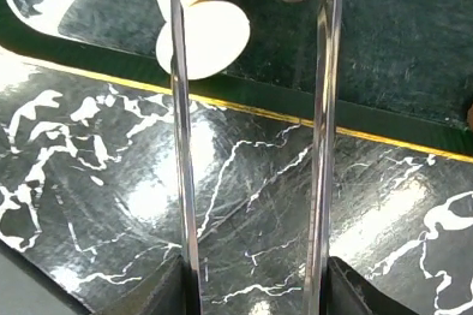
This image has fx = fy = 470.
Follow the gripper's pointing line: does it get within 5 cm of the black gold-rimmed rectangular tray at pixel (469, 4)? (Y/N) N
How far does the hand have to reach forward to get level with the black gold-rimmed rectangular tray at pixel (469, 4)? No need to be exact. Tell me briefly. About 11 cm, forward only.
